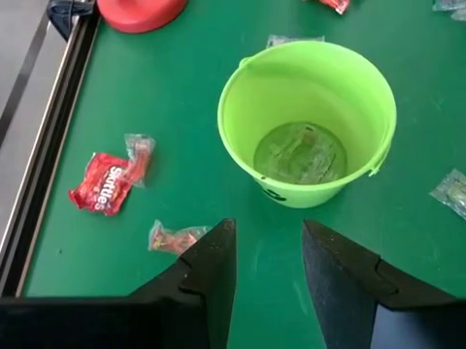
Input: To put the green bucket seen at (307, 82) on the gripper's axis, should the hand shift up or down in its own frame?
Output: up
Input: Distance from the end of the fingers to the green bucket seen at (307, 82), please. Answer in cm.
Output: about 25.4 cm
